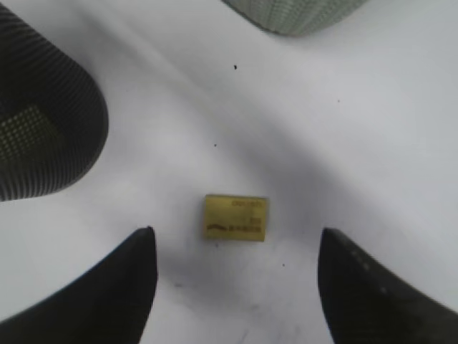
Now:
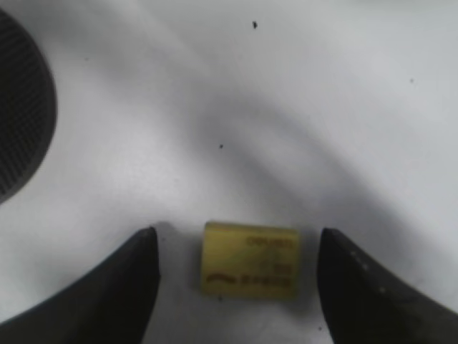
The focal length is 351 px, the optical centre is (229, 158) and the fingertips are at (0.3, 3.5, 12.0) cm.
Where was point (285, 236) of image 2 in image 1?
[256, 200]
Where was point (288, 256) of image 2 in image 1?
[259, 212]
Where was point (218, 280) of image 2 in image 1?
[214, 228]
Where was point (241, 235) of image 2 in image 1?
[228, 199]
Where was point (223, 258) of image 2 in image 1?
[217, 214]
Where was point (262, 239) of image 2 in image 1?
[242, 202]
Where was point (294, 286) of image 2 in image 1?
[263, 231]
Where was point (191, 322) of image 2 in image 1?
[197, 260]
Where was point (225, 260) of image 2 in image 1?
[219, 216]
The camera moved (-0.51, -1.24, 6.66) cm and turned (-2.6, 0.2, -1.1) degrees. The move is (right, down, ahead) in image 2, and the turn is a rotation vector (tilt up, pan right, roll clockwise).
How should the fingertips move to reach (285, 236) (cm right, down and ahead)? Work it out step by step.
Match in image 1: (256, 200)
Lens distortion: small
Without the rotation = (256, 200) rotated by (2.6, -0.2, 1.1) degrees = (254, 184)
Parallax in y = 184 - 236 = -52 px
Pixels from centre = 184 - 158 = 26 px
Depth = (focal length · move down - pixels from centre · move ahead) / parallax = (351 · (-1.24) - 26 · 6.66) / (-52) = (-435.24 - 173.16) / (-52) = -608.4 / (-52) = 11.7 cm
Right of the camera = (x - centre x) · depth / focal length = (285 - 229) · 11.7 / 351 = 1.9 cm
Down from the camera = (y - centre y) · depth / focal length = (236 - 158) · 11.7 / 351 = 2.6 cm
Offset = (right, down, depth) - fingertips = (1.9, 2.6, 11.7) - (0.3, 3.5, 12.0) = (1.6, -0.9, -0.3) cm
Would closing now pinch that exact spot? yes
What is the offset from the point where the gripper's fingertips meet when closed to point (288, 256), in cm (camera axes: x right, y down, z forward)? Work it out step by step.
Match in image 1: (259, 212)
Lens distortion: small
Without the rotation = (259, 212) rotated by (2.6, -0.2, 1.1) degrees = (257, 196)
Parallax in y = 196 - 256 = -60 px
Pixels from centre = 196 - 158 = 38 px
Depth = (focal length · move down - pixels from centre · move ahead) / parallax = (351 · (-1.24) - 38 · 6.66) / (-60) = (-435.24 - 253.08) / (-60) = -688.32 / (-60) = 11.5 cm
Right of the camera = (x - centre x) · depth / focal length = (288 - 229) · 11.5 / 351 = 1.9 cm
Down from the camera = (y - centre y) · depth / focal length = (256 - 158) · 11.5 / 351 = 3.2 cm
Offset = (right, down, depth) - fingertips = (1.9, 3.2, 11.5) - (0.3, 3.5, 12.0) = (1.6, -0.3, -0.5) cm
Would closing now pinch that exact spot? yes
